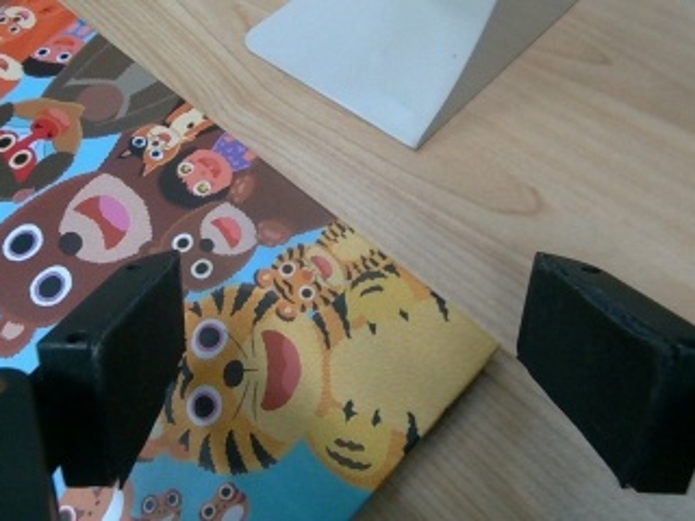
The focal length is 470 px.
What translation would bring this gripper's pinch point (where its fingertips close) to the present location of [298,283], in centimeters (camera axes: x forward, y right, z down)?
(0.1, -1.1, -0.1)

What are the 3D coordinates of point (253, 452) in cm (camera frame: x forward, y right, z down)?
(9.6, -2.0, 4.0)

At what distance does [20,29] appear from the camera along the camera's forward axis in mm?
165

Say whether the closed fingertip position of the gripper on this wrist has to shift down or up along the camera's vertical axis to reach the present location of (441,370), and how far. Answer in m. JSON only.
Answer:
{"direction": "down", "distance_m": 0.017}

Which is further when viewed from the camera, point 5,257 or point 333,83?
point 333,83

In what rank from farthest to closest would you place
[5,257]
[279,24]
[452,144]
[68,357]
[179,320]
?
1. [279,24]
2. [452,144]
3. [5,257]
4. [179,320]
5. [68,357]

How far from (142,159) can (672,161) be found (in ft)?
0.498

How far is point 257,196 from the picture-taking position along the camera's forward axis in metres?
0.127

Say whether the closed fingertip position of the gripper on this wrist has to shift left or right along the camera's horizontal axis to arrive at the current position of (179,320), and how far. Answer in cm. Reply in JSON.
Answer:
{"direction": "left", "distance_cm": 3.1}

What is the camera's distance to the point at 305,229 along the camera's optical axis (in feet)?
0.399

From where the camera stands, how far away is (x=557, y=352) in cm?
8.7

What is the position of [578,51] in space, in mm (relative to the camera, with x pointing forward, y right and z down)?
(164, 77, -70)

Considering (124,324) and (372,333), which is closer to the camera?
(124,324)

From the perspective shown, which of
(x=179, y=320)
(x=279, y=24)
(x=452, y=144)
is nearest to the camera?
(x=179, y=320)

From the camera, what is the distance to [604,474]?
0.104 m

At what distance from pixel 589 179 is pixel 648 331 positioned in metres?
0.084

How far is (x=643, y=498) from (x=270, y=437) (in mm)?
76

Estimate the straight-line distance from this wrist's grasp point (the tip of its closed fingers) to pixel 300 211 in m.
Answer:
0.025

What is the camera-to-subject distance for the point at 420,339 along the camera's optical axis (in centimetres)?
10.8

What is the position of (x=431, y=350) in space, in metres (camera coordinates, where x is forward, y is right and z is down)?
(0.106, 0.018, 0.020)

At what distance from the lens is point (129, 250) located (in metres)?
0.119

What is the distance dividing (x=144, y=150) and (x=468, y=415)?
0.114m

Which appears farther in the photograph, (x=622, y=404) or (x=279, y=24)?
(x=279, y=24)

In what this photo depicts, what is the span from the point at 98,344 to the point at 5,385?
0.042 ft

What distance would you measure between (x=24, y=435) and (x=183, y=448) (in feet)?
0.166

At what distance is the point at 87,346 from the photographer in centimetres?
5.9

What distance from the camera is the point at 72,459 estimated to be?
6.2 centimetres
